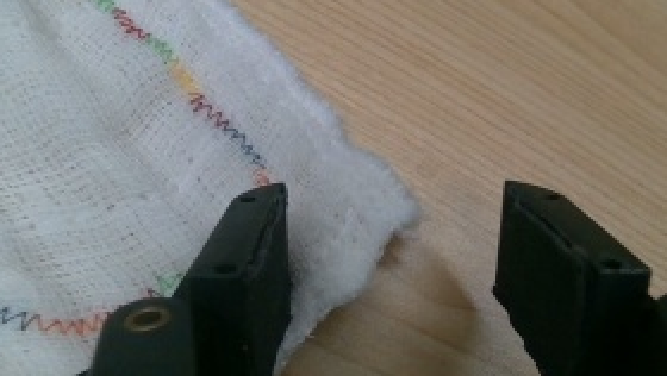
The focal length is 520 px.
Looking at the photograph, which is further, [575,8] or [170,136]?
[575,8]

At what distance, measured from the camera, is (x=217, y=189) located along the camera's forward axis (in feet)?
0.323

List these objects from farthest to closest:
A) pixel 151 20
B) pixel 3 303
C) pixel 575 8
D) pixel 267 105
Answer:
1. pixel 575 8
2. pixel 151 20
3. pixel 267 105
4. pixel 3 303

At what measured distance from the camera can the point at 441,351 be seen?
111 millimetres

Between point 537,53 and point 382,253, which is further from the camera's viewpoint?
point 537,53

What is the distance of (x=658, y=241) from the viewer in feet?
0.424

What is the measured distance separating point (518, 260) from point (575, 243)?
1.6 cm

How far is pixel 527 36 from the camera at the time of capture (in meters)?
0.151

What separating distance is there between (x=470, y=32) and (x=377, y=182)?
0.073m

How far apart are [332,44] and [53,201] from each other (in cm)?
7.8

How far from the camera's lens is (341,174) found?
100 millimetres

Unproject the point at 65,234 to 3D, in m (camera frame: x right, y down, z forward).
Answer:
(-0.047, 0.008, 0.092)

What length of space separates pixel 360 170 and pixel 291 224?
1.7 centimetres

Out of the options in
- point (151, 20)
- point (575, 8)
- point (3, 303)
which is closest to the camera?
point (3, 303)

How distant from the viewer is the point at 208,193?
98 mm

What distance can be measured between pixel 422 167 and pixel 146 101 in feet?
0.226

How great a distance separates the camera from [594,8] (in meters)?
0.160

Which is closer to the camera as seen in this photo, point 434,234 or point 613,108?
point 434,234

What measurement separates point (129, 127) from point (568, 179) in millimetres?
110

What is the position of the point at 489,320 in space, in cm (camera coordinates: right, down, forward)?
(3.5, 3.0, 11.5)

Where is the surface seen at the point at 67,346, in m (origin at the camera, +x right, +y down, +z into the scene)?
(-0.043, 0.025, 0.085)

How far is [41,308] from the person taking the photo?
8.6cm

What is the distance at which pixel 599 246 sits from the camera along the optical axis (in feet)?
0.231
